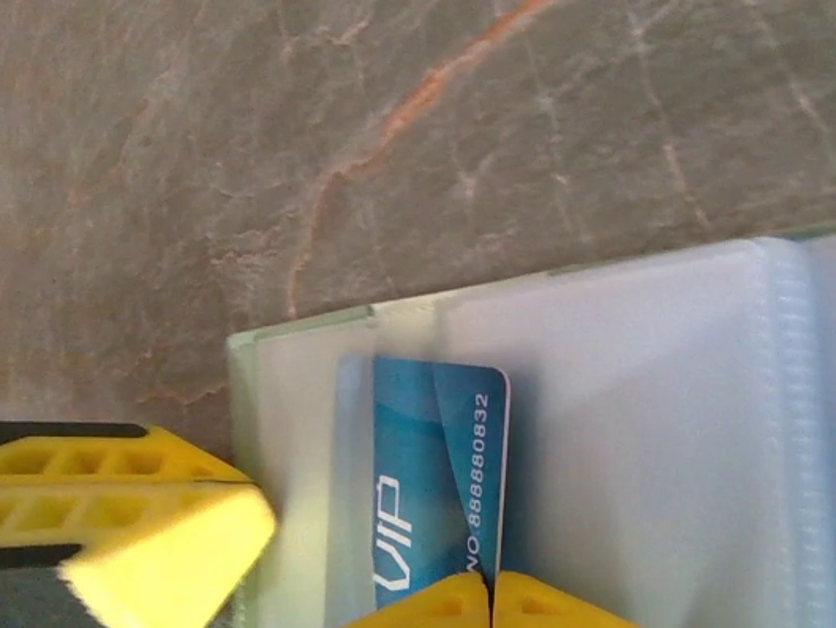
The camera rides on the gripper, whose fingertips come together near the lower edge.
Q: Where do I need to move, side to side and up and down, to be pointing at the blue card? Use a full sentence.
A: Move the gripper 0.9 cm to the left and 2.2 cm up.
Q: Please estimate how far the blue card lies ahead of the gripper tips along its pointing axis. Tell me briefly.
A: About 2.0 cm along the axis.
